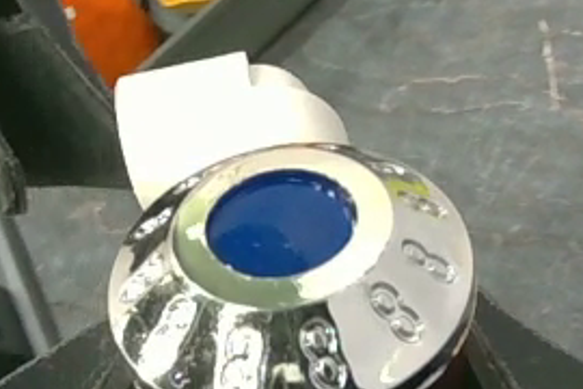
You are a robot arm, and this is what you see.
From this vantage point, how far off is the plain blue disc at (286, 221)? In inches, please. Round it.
4 inches.
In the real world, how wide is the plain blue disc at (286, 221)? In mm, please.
16 millimetres.
